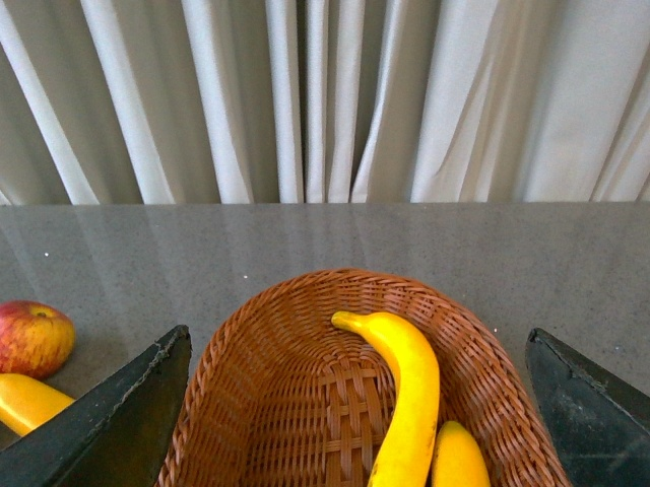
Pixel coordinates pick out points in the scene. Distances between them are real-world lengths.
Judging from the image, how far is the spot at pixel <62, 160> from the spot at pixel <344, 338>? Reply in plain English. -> Looks like 54.8 cm.
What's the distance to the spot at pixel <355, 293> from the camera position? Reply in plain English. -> It's about 39.6 cm away.
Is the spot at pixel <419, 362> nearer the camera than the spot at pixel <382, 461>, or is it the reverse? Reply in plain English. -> Going with the spot at pixel <382, 461>.
